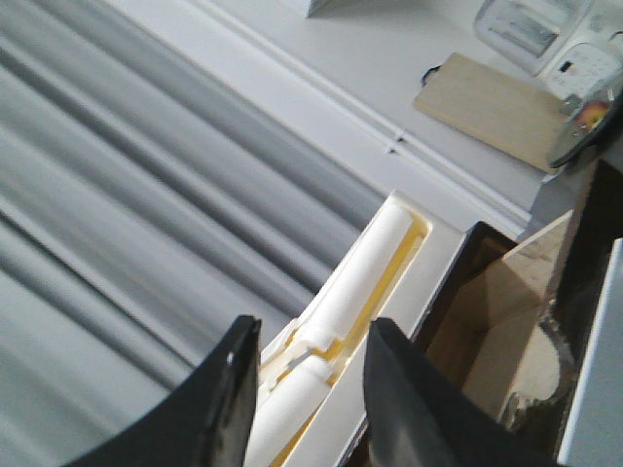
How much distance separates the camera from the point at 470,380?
41.3cm

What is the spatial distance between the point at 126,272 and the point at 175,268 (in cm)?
8.6

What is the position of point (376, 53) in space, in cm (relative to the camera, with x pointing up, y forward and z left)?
(42.7, 128.5, -17.1)

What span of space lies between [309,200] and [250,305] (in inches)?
10.52

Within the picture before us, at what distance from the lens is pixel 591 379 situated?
0.205 m

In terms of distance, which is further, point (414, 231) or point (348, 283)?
point (414, 231)

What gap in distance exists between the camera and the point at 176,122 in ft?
3.343

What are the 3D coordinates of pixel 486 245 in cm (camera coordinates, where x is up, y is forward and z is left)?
(-2.6, 39.8, -14.4)

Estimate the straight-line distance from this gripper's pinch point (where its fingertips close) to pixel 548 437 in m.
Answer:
0.135

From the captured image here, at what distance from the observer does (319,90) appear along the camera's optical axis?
115.8cm

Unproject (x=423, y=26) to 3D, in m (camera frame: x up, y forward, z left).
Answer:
(0.534, 1.377, -0.319)

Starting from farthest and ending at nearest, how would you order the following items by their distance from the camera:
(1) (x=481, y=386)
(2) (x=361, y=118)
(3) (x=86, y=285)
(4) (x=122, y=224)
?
(2) (x=361, y=118) → (4) (x=122, y=224) → (3) (x=86, y=285) → (1) (x=481, y=386)

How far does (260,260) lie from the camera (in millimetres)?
908

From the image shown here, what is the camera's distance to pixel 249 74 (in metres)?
1.140

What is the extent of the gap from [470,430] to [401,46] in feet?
4.464

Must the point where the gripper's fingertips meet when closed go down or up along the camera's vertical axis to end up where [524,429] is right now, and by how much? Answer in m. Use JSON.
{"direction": "down", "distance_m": 0.053}

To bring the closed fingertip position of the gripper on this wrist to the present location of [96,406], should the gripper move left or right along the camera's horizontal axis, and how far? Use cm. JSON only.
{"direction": "left", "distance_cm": 32.3}

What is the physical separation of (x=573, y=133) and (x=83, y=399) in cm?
100.2

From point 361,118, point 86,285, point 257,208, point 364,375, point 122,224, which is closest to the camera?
point 364,375

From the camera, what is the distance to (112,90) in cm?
101.9

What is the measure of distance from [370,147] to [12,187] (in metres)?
0.726

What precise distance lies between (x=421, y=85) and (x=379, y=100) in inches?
5.52

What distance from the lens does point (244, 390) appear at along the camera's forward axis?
3.39 inches

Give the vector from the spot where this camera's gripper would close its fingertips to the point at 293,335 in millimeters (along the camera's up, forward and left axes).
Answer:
(-63, 266, 14)

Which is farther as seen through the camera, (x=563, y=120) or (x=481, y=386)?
(x=563, y=120)

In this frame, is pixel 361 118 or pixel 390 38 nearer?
pixel 361 118

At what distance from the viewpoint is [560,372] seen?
22.1 cm
